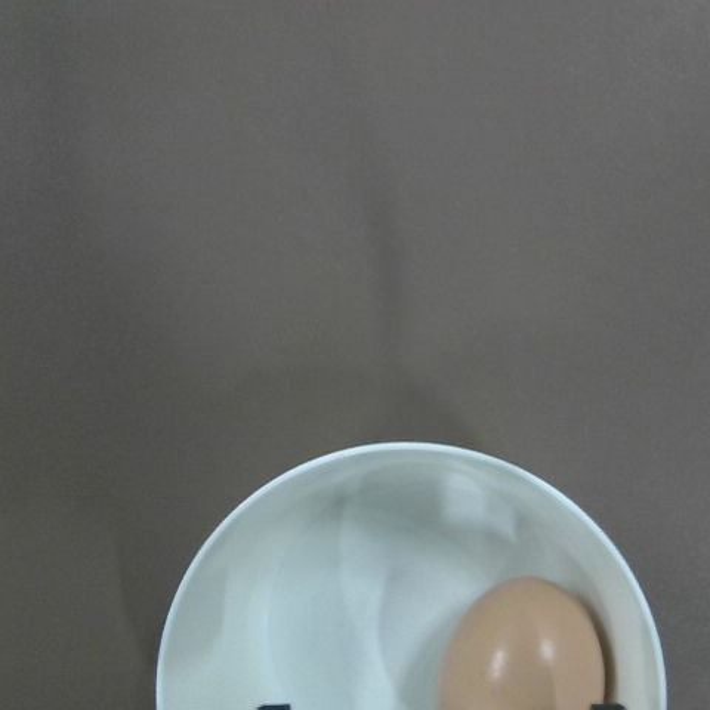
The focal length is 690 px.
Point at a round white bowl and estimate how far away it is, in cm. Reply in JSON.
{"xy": [323, 599], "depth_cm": 20.4}
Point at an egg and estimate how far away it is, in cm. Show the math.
Position in the image: (524, 651)
Opposite edges: (450, 643), (599, 643)
Size in pixels = 599 − 450 = 149 px
Physical size ≈ 3.9 cm
Distance = focal length × physical size / size in pixels = 690 × 3.9 / 149 = 18.1 cm
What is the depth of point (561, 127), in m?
0.208
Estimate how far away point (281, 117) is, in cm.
21.0
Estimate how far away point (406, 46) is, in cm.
20.9
